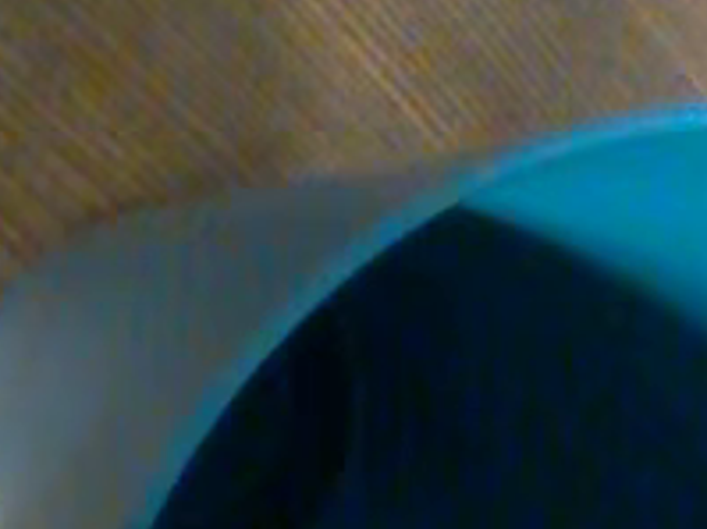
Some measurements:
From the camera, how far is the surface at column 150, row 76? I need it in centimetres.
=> Around 23.4 cm.
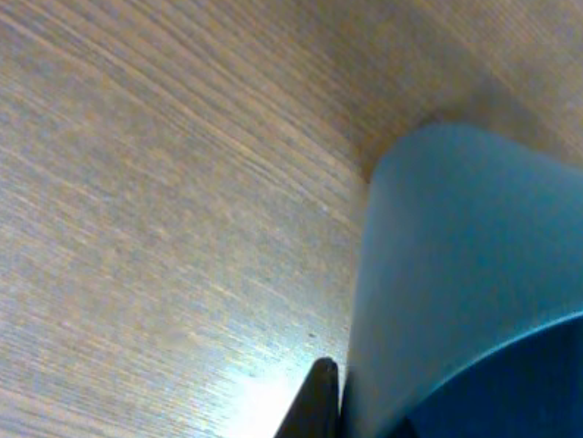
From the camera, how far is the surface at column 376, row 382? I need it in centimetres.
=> Around 6.7 cm.
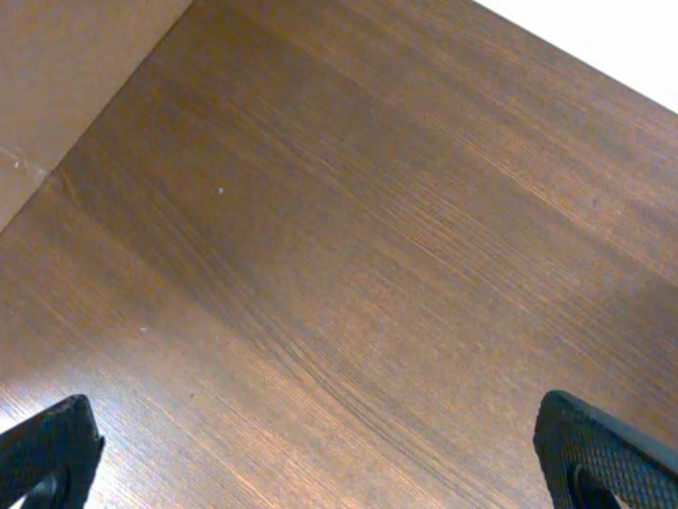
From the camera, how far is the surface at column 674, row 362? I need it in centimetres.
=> Around 41.0 cm.
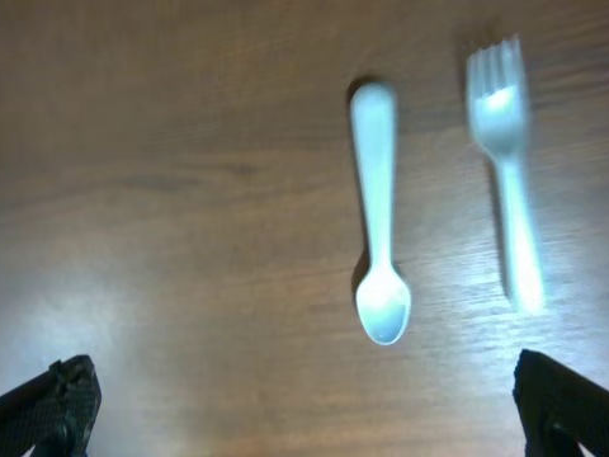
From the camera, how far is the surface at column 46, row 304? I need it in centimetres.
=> Around 31.1 cm.
